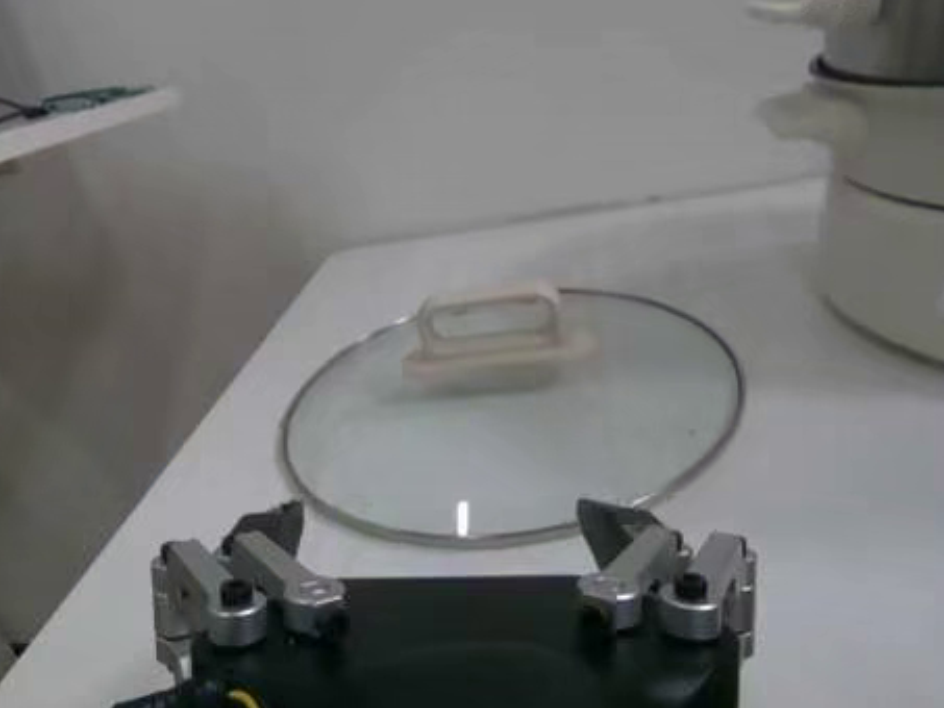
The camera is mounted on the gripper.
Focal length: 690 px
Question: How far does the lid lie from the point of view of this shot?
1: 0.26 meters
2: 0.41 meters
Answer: 2

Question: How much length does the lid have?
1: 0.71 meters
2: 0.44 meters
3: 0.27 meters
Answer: 3

